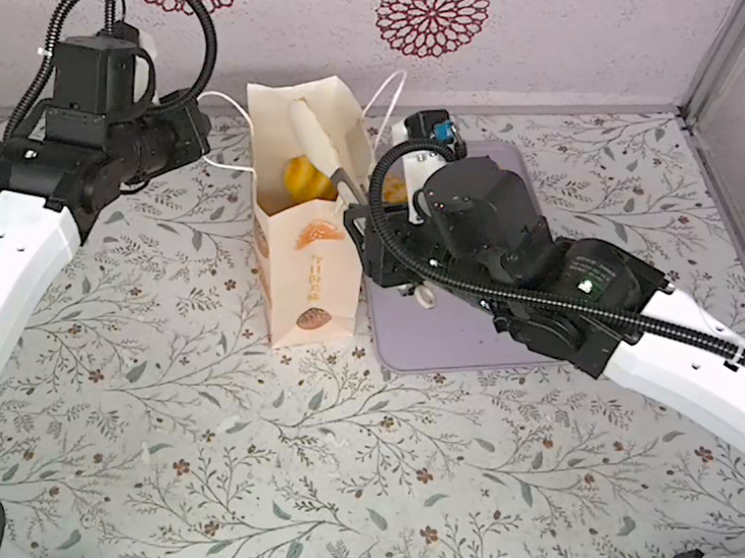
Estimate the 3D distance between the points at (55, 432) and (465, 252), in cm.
59.9
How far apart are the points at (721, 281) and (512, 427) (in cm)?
37.9
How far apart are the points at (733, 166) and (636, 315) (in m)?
0.861
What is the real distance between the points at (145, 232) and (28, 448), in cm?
32.7
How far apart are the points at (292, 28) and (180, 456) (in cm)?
63.9
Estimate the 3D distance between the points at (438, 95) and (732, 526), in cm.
72.4
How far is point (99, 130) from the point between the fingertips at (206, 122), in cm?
22.0
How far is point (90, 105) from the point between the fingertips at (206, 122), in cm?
22.6
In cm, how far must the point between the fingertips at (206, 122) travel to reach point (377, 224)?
26.0
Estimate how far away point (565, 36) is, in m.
1.184
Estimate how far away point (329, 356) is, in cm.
96.6
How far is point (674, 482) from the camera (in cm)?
86.8
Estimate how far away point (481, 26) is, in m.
1.171
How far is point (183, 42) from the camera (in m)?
1.172
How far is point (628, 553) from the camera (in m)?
0.819
